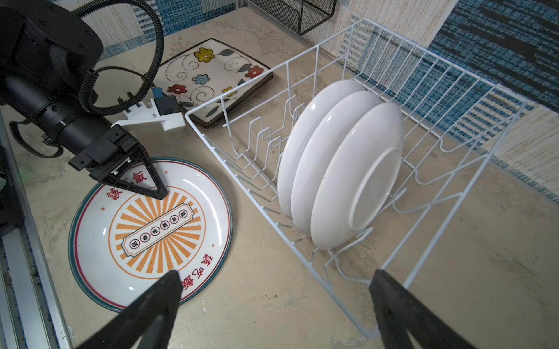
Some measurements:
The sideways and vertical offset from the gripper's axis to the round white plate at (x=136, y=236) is 8.2 in to the left and 5.0 in down.
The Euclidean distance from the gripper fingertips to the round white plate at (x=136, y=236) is 11.6 in.
